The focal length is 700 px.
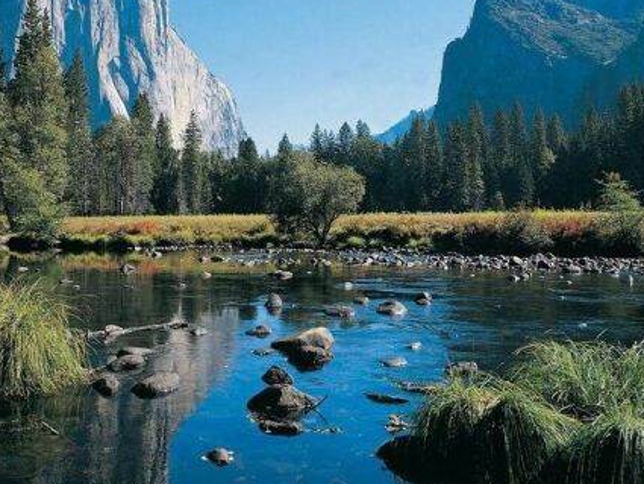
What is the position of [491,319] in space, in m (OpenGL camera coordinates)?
(5.24, -2.38, -21.96)

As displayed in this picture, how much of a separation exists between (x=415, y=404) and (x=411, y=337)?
239 inches

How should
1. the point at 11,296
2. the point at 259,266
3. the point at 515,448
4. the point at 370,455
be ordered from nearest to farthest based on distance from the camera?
the point at 515,448
the point at 370,455
the point at 11,296
the point at 259,266

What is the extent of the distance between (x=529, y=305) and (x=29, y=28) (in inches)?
2599

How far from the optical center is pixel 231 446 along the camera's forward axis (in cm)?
1074

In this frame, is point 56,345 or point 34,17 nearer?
point 56,345

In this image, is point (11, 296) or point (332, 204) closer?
point (11, 296)

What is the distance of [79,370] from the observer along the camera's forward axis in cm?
1359

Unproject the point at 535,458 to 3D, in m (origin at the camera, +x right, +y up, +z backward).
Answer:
(2.61, -2.65, -8.80)

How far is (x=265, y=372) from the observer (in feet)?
48.5

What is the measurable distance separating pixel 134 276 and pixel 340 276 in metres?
10.2

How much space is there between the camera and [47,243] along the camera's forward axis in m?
55.8

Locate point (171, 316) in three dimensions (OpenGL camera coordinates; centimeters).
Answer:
(-478, -235, -2218)

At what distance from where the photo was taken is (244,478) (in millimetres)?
9514

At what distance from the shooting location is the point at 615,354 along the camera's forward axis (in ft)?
53.7

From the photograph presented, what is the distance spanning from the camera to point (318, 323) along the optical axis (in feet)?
69.1

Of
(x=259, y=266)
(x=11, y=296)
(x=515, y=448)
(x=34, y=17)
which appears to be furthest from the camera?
(x=34, y=17)

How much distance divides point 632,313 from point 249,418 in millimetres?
16245

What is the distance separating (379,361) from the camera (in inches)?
638

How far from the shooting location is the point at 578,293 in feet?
94.2

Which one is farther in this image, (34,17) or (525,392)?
(34,17)

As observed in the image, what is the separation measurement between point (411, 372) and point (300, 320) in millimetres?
6956

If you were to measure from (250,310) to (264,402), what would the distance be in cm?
1144
